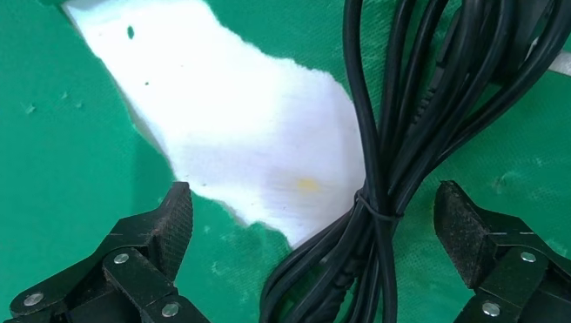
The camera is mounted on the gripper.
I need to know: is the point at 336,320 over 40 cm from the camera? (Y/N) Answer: N
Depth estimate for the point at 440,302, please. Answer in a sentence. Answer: The distance between the lens and the point at 440,302 is 17.6 cm.
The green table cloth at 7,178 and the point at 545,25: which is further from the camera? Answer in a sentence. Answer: Seen from the camera, of the green table cloth at 7,178 and the point at 545,25 the further one is the green table cloth at 7,178.
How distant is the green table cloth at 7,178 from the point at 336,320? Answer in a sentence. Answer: In the real scene, the point at 336,320 and the green table cloth at 7,178 are separated by 19.6 cm, point to point.
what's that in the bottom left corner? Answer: a black gripper finger with screws
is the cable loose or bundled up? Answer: it's folded into loops and tied together in a bundle.
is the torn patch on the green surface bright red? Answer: no, it's white
